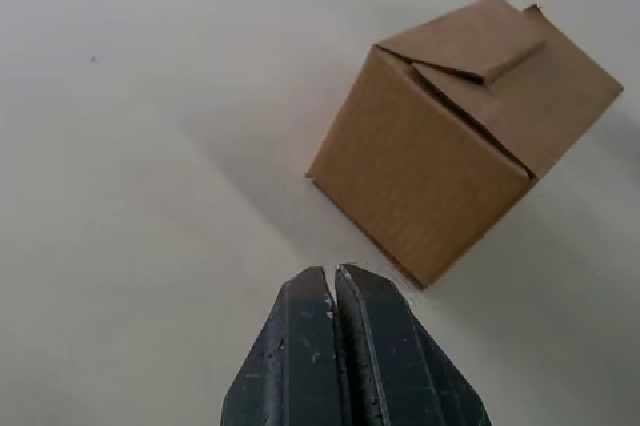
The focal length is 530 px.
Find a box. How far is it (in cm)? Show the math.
Location: (466, 105)
Opposite edges: (373, 46), (527, 191)
Size in the image = √((527 - 373)² + (191 - 46)²) = 212 px
Actual size ≈ 6.3 cm
Depth = focal length × actual size / size in the image = 530 × 6.3 / 212 = 15.8 cm
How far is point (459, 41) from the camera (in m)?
0.177
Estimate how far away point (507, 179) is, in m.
0.153
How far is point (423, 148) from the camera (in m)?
0.165
